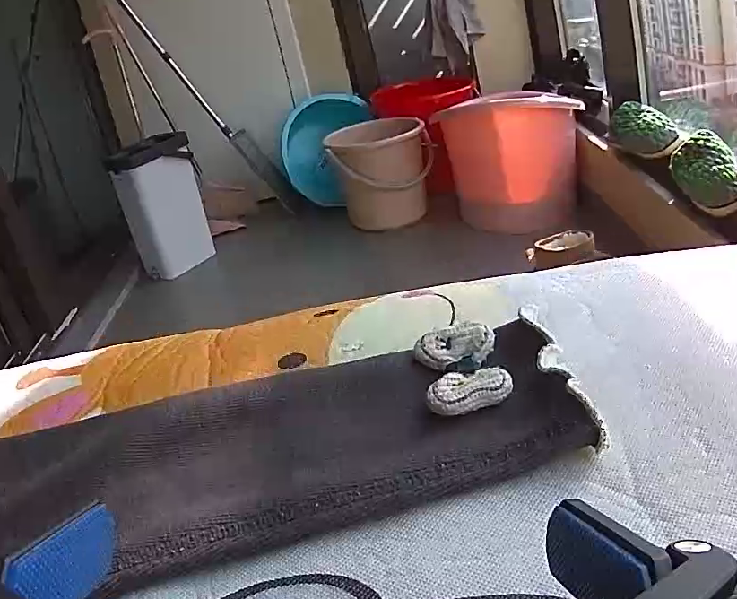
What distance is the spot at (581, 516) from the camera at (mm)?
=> 119mm
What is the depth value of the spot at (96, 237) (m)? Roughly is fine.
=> 2.03m
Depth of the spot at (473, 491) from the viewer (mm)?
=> 232mm
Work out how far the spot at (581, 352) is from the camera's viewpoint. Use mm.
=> 286mm
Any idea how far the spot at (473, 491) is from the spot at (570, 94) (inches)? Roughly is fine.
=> 71in
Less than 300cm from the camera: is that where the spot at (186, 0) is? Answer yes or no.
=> yes
